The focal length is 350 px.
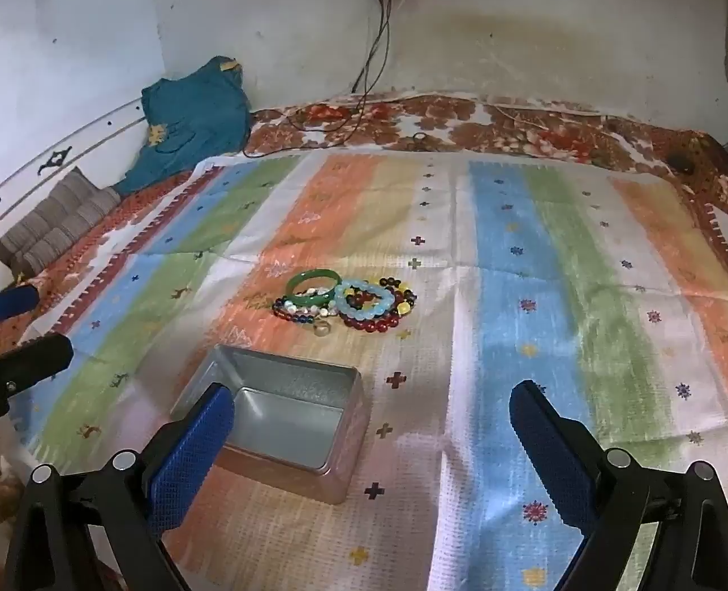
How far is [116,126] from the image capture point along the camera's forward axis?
88.6 cm

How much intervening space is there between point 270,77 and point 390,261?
38.33 inches

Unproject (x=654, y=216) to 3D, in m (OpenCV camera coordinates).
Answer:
(0.579, -0.159, 0.501)

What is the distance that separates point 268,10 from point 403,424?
1.242 m

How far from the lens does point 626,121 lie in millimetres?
734

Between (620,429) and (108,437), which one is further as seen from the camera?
(108,437)

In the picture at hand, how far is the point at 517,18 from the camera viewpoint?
68.2 cm

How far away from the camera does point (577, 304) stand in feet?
1.203

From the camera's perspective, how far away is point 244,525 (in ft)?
0.733

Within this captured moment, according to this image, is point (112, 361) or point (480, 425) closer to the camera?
point (480, 425)

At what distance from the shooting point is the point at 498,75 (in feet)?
2.708

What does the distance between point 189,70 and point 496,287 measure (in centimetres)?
137.2

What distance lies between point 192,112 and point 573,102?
1.212 metres

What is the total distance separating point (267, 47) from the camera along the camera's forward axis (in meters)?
0.934

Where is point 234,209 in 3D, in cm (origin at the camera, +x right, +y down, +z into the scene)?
(-25.3, -16.7, 63.1)

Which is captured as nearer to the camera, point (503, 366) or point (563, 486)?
point (563, 486)

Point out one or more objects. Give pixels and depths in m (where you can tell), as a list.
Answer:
- green bangle [312,286]
- small ring [322,326]
- floral bedspread [548,133]: 0.746 m
- light blue beaded bracelet [366,300]

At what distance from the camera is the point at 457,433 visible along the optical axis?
0.877 ft
